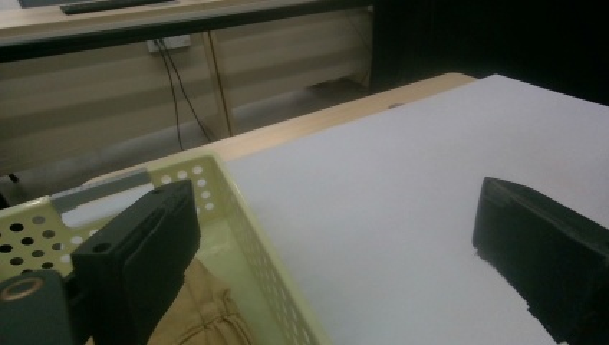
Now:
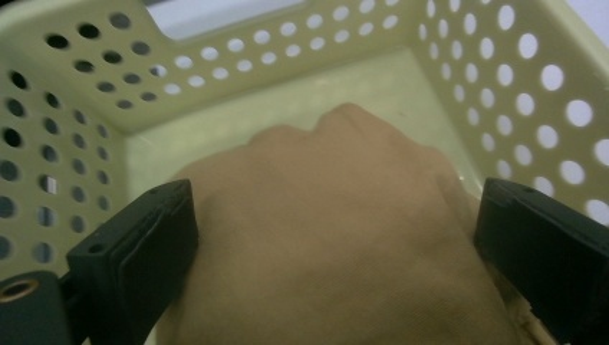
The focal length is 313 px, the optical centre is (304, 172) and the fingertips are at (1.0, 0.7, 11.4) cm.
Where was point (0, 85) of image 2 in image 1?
out of view
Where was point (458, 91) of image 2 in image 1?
[250, 249]
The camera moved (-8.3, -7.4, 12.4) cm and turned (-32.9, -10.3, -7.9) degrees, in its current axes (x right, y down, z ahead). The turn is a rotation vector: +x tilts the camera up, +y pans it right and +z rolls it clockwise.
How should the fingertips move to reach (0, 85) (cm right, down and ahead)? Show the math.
In image 1: out of view, so can't triangulate
Depth by eye ≈ 12.6 cm
Right of the camera = (x - centre x) × depth / focal length = (0 - 304) × 12.6 / 313 = -12.2 cm
Down from the camera = (y - centre y) × depth / focal length = (85 - 172) × 12.6 / 313 = -3.5 cm
From the fingertips = (right, down, depth) - fingertips = (-12.2, -3.5, 12.6) - (1.0, 0.7, 11.4) = (-13.2, -4.2, 1.2) cm
Between the fingers? no
